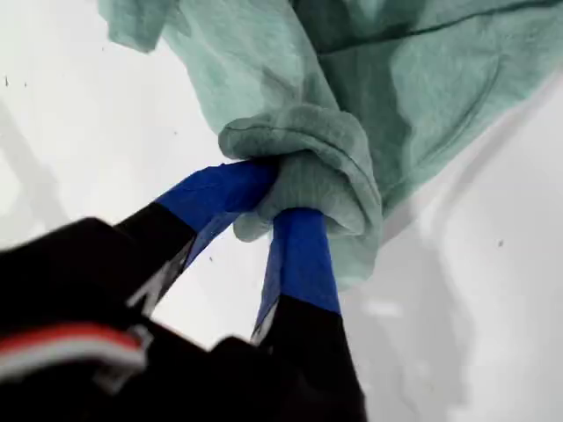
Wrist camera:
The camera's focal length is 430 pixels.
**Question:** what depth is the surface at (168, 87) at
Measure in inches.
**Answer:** Close to 11.7in.

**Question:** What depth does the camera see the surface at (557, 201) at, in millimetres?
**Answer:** Its depth is about 202mm.

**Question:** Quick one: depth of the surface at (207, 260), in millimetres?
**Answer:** The depth is 318mm.

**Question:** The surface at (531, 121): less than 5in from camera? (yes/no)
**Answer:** no

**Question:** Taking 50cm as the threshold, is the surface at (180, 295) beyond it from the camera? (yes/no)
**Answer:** no

